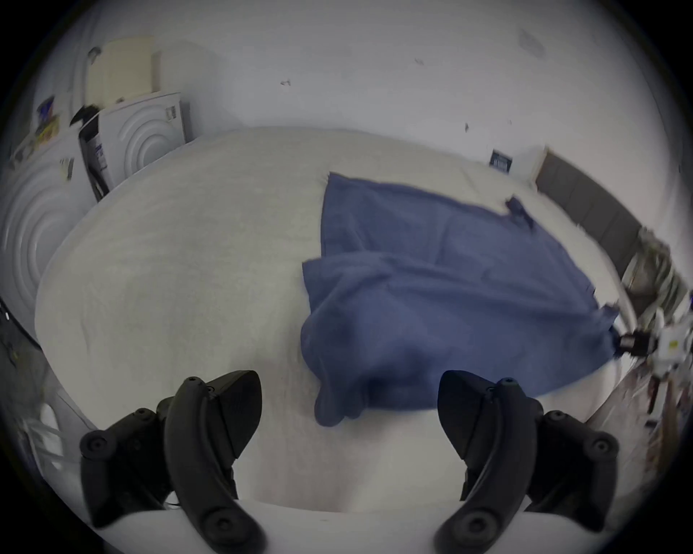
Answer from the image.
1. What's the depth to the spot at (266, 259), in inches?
7.9 inches
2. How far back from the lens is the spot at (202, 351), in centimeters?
13.1 centimeters
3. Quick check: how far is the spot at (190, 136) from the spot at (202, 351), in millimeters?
1456 millimeters
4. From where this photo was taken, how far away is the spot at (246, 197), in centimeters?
27.9 centimeters
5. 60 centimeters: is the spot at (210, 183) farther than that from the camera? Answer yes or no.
No
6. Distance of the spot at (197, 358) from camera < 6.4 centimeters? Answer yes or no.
No
